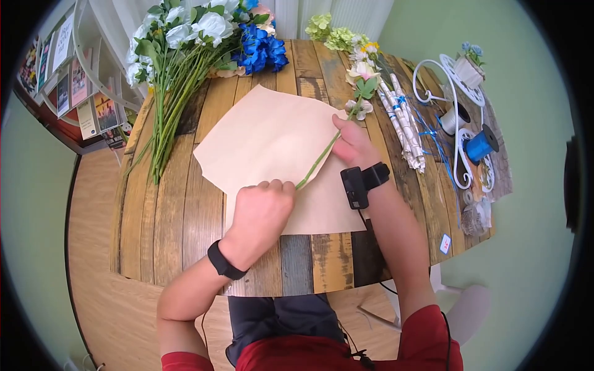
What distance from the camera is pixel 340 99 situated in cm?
46.4

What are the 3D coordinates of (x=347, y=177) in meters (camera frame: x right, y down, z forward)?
(0.093, -0.011, 0.292)

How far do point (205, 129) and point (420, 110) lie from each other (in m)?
0.66

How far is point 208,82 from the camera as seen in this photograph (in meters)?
0.47

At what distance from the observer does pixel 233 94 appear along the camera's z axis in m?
0.45

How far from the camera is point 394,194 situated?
0.29m

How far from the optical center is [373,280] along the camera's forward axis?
318 millimetres

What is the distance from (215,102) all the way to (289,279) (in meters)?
0.45

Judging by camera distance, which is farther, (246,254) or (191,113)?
(191,113)

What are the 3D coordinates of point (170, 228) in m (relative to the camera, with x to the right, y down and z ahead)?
(-0.245, 0.092, 0.331)

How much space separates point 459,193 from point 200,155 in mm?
703

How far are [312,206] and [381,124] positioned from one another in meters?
0.29

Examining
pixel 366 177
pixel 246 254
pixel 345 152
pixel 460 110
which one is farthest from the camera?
pixel 460 110

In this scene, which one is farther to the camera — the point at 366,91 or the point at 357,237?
the point at 366,91

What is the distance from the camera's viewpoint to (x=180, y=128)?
1.344ft

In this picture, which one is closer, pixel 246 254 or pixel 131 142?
pixel 246 254

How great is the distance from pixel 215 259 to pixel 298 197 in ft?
0.66

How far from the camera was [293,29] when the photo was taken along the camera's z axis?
0.53 m

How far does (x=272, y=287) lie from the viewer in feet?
1.01

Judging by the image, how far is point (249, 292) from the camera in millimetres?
305

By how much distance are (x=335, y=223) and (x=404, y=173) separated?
22.0 centimetres

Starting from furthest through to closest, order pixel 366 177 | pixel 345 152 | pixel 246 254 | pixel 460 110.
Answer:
1. pixel 460 110
2. pixel 345 152
3. pixel 366 177
4. pixel 246 254

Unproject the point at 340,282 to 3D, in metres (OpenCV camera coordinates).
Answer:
(0.097, 0.186, 0.315)
